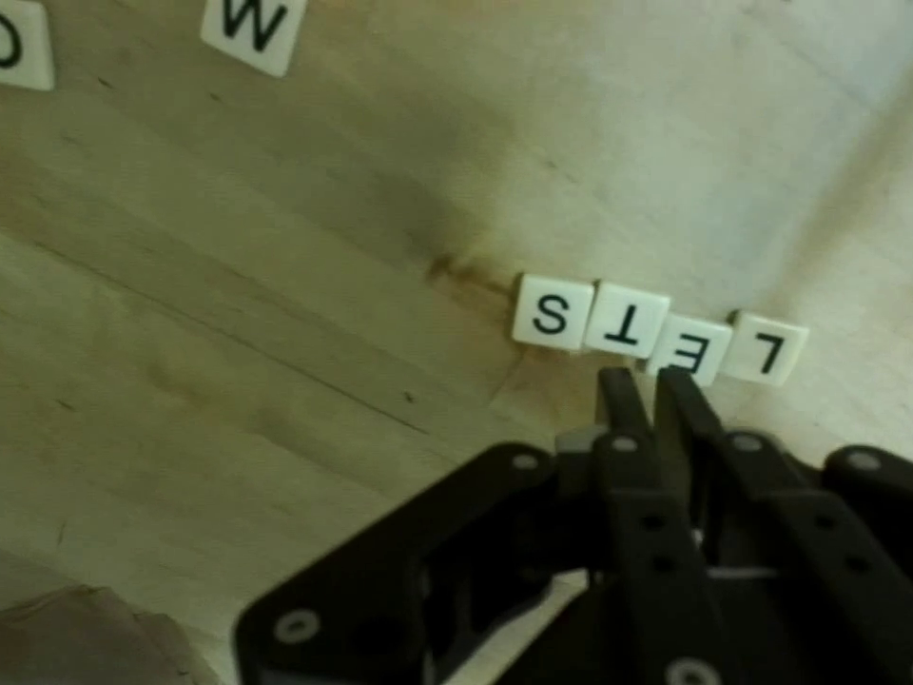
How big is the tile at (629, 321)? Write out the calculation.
Actual size ≈ 1.9 cm
Edge pixels: (592, 313), (660, 329)
Apparent size = √((660 − 592)² + (329 − 313)²) = 70 px
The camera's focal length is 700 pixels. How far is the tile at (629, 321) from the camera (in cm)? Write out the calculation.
Distance from the camera = focal length × actual size ÷ apparent size = 700 × 1.9 ÷ 70 = 19.0 cm
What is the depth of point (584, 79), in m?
0.16
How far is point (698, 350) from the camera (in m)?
0.19
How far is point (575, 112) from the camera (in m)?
0.16
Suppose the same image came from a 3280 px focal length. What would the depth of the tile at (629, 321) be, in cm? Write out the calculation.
Distance from the camera = focal length × actual size ÷ apparent size = 3280 × 1.9 ÷ 70 = 89.0 cm
